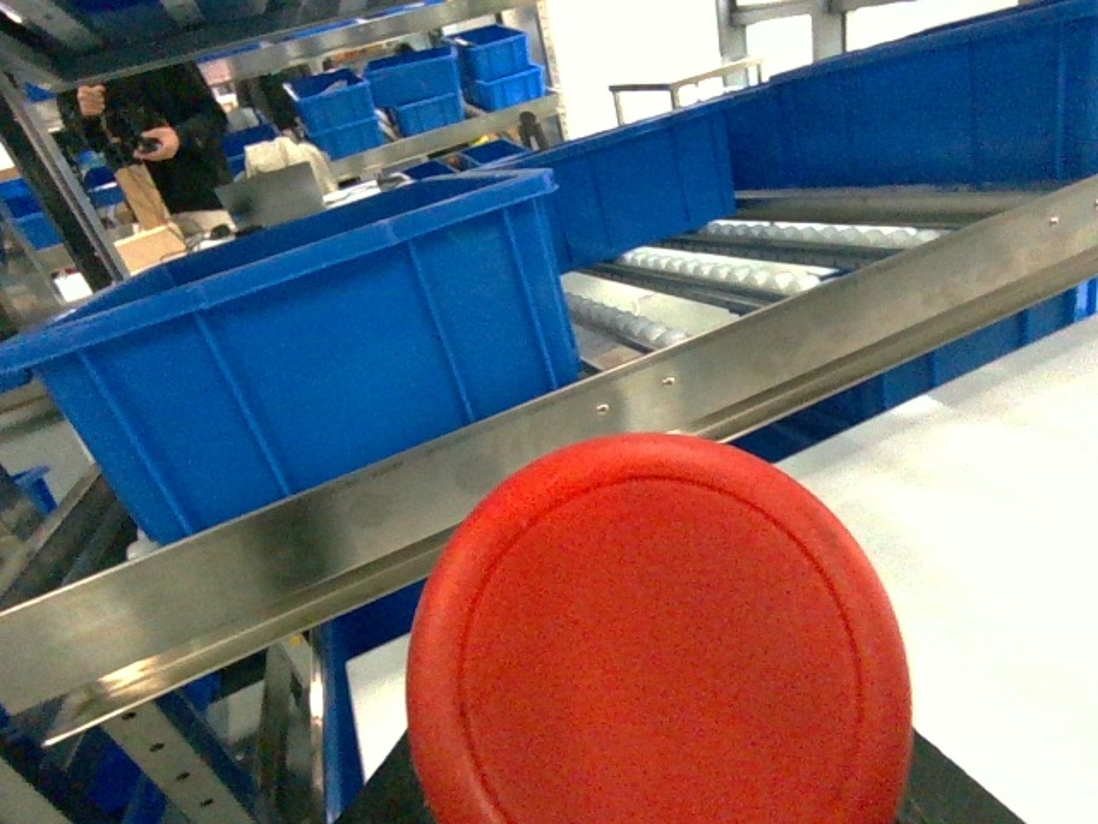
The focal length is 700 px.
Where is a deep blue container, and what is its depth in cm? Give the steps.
Location: (328, 361)
Edge pixels: (80, 439), (553, 253)
Span in pixels = √((553 - 80)² + (439 - 253)²) = 508 px
Actual span ≈ 32.6 cm
Distance from the camera = focal length · actual span / span in pixels = 700 · 32.6 / 508 = 44.9 cm
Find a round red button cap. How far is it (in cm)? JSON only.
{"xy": [661, 637], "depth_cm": 7.0}
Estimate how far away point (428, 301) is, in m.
0.464
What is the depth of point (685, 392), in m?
0.543
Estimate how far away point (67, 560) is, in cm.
53.7
